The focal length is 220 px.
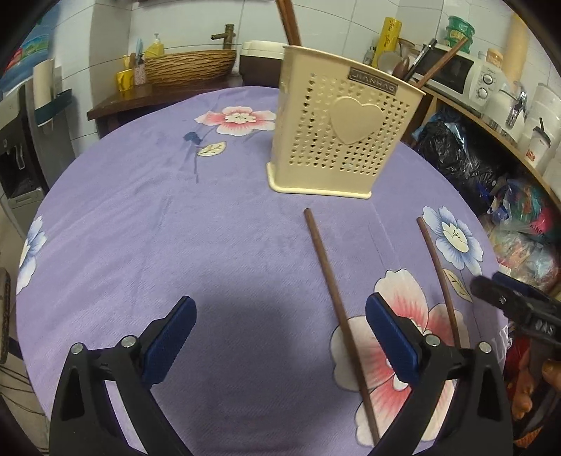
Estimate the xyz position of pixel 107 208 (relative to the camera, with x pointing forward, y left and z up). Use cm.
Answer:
(17.5, 18.7, 2.9)

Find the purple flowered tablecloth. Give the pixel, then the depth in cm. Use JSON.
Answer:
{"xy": [210, 224], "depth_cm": 18.7}

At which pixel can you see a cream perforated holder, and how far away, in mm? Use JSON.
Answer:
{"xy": [336, 140], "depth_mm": 190}

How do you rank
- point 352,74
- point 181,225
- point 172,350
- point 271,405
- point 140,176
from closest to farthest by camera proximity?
point 172,350, point 271,405, point 352,74, point 181,225, point 140,176

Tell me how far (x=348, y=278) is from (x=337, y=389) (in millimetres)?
93

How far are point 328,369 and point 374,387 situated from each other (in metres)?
0.041

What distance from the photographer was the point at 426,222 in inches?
9.95

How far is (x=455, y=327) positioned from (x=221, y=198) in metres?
0.282

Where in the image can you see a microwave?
(462, 73)

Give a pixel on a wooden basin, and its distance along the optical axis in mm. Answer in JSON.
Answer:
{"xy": [189, 66], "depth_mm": 505}

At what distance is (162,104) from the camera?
55.7cm

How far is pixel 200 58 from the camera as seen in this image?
19.58 inches

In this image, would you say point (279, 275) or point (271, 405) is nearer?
point (271, 405)

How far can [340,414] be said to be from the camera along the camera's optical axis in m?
0.102

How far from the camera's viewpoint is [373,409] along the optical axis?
10.4 cm

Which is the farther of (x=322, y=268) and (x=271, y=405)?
(x=322, y=268)

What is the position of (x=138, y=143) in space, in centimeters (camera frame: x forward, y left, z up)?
(26.3, 22.5, 14.5)

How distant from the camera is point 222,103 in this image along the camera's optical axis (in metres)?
0.407

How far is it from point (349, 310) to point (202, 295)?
11.2cm

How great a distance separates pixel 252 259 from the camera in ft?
0.563

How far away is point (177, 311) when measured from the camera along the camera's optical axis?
89mm
